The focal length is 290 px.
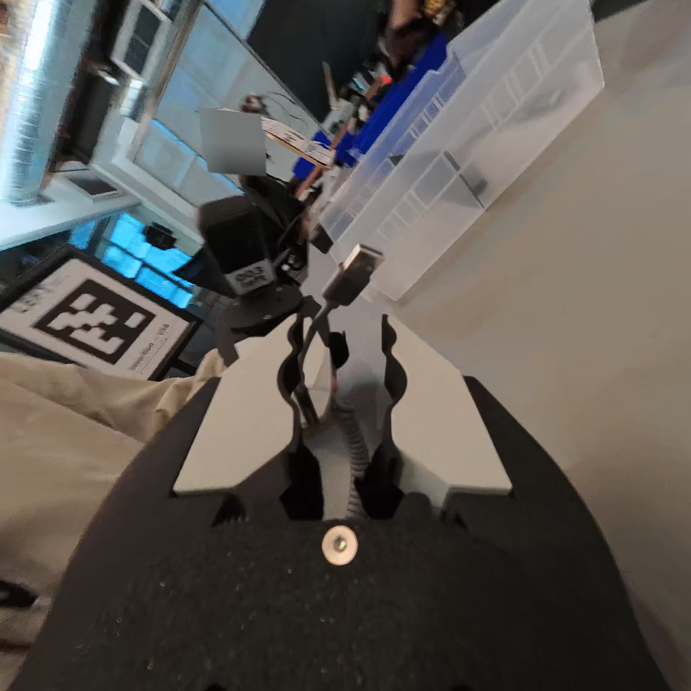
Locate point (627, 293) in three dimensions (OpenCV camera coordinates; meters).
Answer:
(0.153, -0.028, 0.158)

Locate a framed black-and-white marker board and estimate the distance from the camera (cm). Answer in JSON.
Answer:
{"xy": [93, 321], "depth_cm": 61.9}

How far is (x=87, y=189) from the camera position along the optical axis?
3.689 metres

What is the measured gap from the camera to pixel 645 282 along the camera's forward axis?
154mm

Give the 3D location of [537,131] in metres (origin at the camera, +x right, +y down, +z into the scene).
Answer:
(0.179, -0.199, 0.270)

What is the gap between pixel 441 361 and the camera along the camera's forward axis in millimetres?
100

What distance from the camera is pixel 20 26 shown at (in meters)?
2.122

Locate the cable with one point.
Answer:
(348,284)

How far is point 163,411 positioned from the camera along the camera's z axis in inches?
15.16

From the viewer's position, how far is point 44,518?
0.823 ft

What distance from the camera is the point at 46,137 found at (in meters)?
2.652

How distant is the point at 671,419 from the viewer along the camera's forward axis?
0.119 metres

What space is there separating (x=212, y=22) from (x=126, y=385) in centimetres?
543.0

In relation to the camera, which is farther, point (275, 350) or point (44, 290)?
point (44, 290)

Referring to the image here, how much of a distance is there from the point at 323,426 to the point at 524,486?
0.278m

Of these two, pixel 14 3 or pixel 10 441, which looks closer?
pixel 10 441

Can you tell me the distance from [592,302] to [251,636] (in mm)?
215

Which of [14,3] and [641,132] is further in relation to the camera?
[14,3]

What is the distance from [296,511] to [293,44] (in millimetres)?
4004
